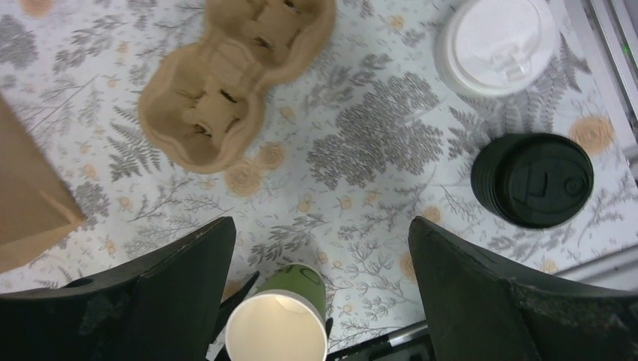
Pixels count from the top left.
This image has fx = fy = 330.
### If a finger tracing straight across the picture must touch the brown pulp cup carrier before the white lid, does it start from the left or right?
left

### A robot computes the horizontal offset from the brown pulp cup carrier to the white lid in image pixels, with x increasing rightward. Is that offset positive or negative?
positive

